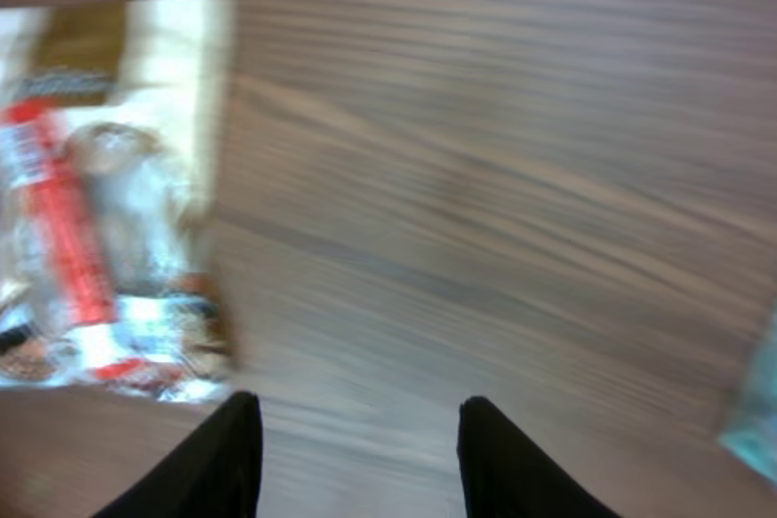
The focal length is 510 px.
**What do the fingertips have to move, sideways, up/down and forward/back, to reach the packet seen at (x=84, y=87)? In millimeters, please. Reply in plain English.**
Estimate: 148 mm to the left, 30 mm up and 200 mm forward.

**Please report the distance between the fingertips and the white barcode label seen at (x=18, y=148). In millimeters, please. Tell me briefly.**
284 mm, roughly.

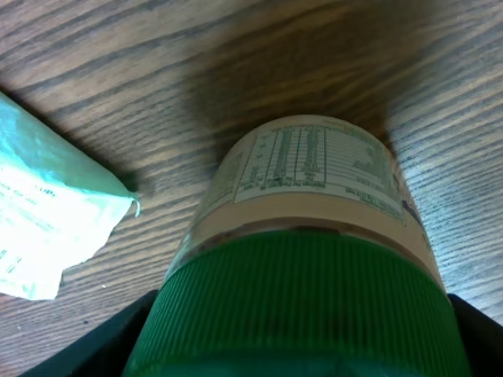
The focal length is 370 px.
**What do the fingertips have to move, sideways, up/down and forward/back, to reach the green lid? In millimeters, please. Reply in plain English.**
Estimate: 2 mm to the left, 29 mm up and 27 mm back.

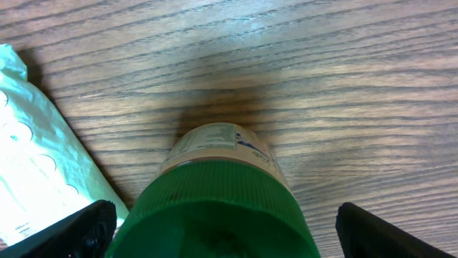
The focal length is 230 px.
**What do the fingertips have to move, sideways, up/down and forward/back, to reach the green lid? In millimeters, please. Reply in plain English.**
Estimate: 2 mm to the left, 30 mm up and 30 mm back.

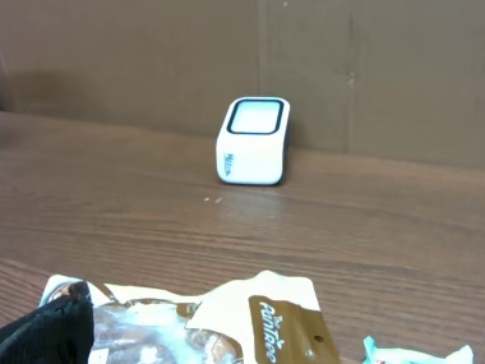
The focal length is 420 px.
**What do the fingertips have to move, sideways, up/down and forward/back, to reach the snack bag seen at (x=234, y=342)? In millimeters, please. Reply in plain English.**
Estimate: 40 mm to the left, 157 mm down and 136 mm forward.

